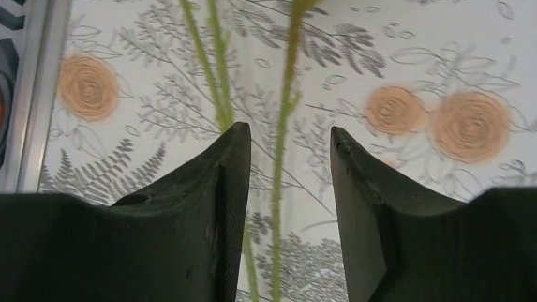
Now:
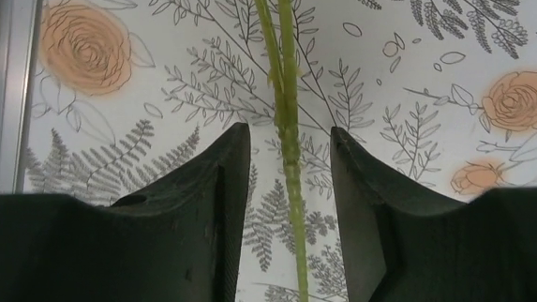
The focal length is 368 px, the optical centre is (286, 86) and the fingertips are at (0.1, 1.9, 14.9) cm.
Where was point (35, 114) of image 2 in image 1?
[50, 138]
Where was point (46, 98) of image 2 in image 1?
[59, 125]
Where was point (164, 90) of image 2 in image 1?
[139, 114]
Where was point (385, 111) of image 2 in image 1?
[295, 123]
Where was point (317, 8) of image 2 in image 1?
[237, 50]
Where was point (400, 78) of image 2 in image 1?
[302, 97]
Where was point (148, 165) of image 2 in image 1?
[128, 176]
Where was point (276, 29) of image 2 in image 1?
[212, 66]
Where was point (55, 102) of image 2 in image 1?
[65, 128]
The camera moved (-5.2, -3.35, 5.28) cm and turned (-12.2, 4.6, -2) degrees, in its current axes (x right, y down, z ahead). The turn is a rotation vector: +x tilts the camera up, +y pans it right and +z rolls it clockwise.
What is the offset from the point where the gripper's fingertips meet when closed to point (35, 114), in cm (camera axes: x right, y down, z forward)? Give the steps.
Same point in image 1: (50, 138)
Lens distortion: small
With the camera's turn undone = (50, 138) rotated by (12.2, -4.6, 2) degrees = (7, 51)
Shift in y = 51 - 114 = -63 px
Pixels from centre = 51 - 86 = -35 px
Depth = (focal length * move down - pixels from centre * move ahead) / shift = (368 * (-3.35) - (-35) * 5.28) / (-63) = (-1232.8 - (-184.8)) / (-63) = -1048 / (-63) = 16.6 cm
Right of the camera ~ -11.5 cm
Down from the camera ~ 1.3 cm
Offset = (right, down, depth) - fingertips = (-11.5, 1.3, 16.6) - (0.1, 1.9, 14.9) = (-11.6, -0.6, 1.7) cm
If I closed now, would that point be between the fingertips? no
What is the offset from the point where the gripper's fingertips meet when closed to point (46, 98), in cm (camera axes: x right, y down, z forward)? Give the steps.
Same point in image 1: (59, 125)
Lens distortion: small
With the camera's turn undone = (59, 125) rotated by (12.2, -4.6, 2) degrees = (15, 37)
Shift in y = 37 - 98 = -61 px
Pixels from centre = 37 - 86 = -49 px
Depth = (focal length * move down - pixels from centre * move ahead) / shift = (368 * (-3.35) - (-49) * 5.28) / (-61) = (-1232.8 - (-258.72)) / (-61) = -974.08 / (-61) = 16.0 cm
Right of the camera ~ -10.6 cm
Down from the camera ~ 0.6 cm
Offset = (right, down, depth) - fingertips = (-10.6, 0.6, 16.0) - (0.1, 1.9, 14.9) = (-10.7, -1.3, 1.1) cm
If I closed now, would that point be between the fingertips? no
